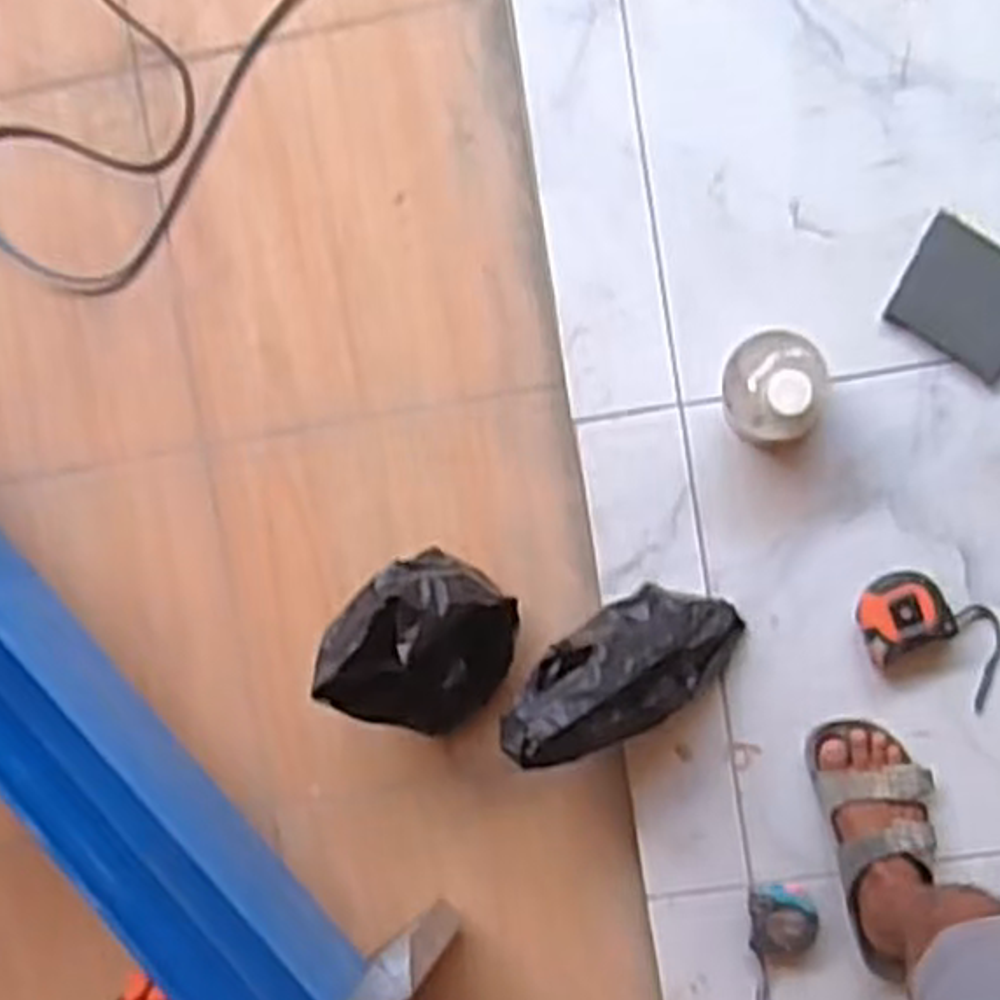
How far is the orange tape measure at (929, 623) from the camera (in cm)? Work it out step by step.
Edges: (856, 601), (999, 666)
Actual size: about 15.8 cm
Apparent size = sqrt((999 - 856)^2 + (666 - 601)^2) = 157 px
Focal length: about 1220 px
Distance = focal length * actual size / apparent size = 1220 * 15.8 / 157 = 122.8 cm
